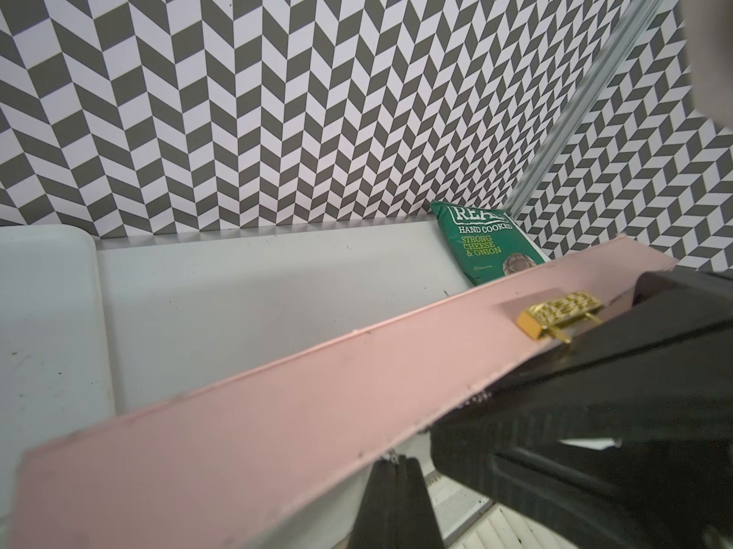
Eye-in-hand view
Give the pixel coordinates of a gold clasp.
(554, 317)

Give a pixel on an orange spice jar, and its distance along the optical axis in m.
No orange spice jar in this image.

